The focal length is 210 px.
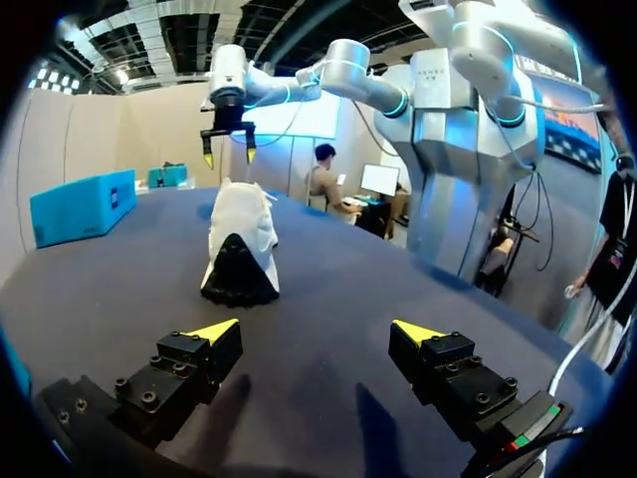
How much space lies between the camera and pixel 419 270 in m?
0.344

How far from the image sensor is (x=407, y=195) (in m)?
2.768

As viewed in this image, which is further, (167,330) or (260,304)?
(260,304)

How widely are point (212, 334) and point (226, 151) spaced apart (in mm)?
2433

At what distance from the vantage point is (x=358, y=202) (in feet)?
8.078

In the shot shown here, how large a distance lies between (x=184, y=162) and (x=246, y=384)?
2.533 metres

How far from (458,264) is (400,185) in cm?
258.9

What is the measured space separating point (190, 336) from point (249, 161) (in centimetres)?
45.4

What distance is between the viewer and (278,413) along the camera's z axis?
0.106m

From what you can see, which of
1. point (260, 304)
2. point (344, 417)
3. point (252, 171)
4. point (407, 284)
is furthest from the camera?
point (252, 171)

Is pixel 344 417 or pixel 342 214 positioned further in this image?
pixel 342 214

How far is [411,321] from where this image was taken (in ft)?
0.704

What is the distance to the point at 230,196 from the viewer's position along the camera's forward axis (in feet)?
0.602

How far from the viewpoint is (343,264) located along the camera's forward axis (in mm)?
337

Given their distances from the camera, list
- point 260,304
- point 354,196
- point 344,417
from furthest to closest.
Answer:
point 354,196 > point 260,304 > point 344,417

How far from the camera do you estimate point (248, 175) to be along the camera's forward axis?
212.8 centimetres

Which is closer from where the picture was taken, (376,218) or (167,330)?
(167,330)

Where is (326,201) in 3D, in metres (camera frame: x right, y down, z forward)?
(0.103, -0.437, 2.155)

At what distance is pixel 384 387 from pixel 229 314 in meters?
0.162

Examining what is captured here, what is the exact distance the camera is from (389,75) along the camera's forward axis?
558 mm

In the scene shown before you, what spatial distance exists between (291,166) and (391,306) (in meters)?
2.236

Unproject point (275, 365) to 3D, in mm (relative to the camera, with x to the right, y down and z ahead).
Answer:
(-34, 98, 146)

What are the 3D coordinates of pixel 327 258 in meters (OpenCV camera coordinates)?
(0.018, 0.024, 0.352)
